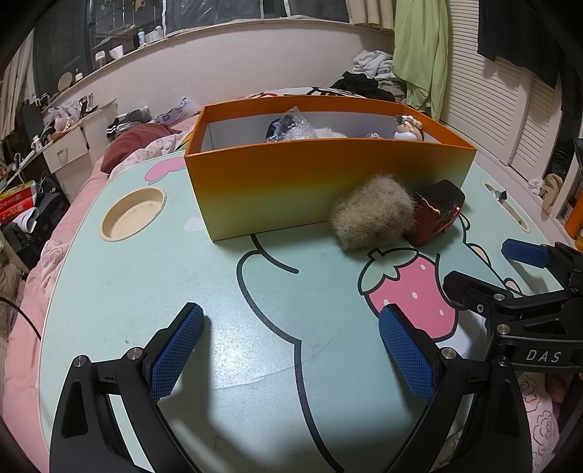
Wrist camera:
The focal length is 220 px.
Depth of the surface at (207, 427) from the viewer, in m?
Answer:
0.074
Not the pixel distance, the real one: how far is the surface at (290, 184) from the surface at (357, 236), in m?
Answer:
0.051
Could you check if the surface at (320, 192) is closer to the camera than 0.09 m? Write 1 for yes and 0 for no.
Answer:
0
How far does the surface at (290, 184) lie from the point of view of this shot, in m?
Answer:
0.130
please estimate depth for the surface at (357, 357)
Answer in m.
Answer:
0.100
From where this photo was taken, how far away is the surface at (269, 382), in m?
Answer:
0.092
